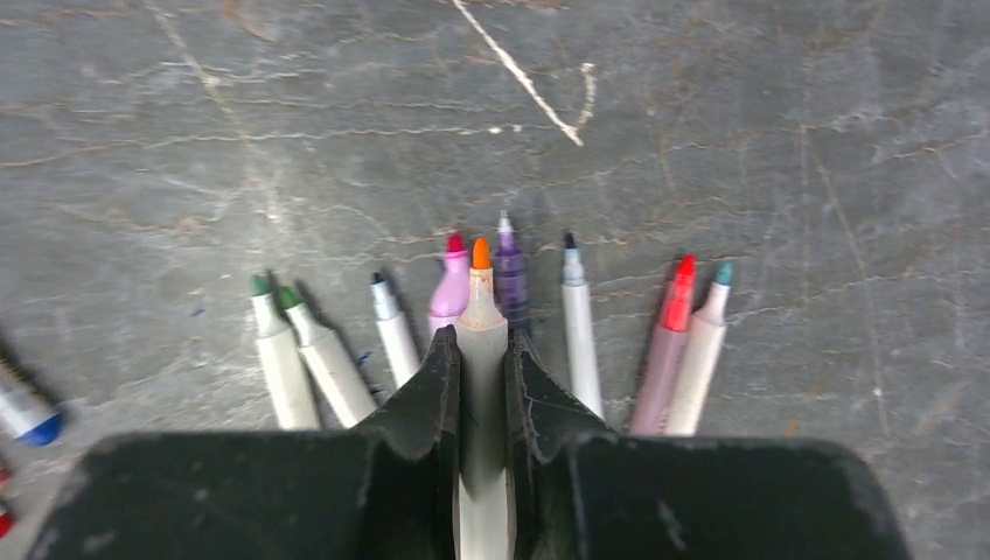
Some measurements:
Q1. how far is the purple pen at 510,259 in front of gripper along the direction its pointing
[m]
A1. The purple pen at 510,259 is 0.032 metres ahead.

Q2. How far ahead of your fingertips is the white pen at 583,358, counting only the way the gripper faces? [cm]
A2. Approx. 1.0 centimetres.

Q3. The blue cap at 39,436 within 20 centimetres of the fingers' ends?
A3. Yes

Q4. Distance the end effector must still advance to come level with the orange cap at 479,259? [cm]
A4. Roughly 2.5 centimetres ahead of the tips.

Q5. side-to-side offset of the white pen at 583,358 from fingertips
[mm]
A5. Best guess: 34 millimetres to the right.

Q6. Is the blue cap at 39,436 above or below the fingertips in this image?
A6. In the image, the blue cap at 39,436 is below the fingertips.

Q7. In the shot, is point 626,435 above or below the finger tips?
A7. In the shot, point 626,435 is below the finger tips.

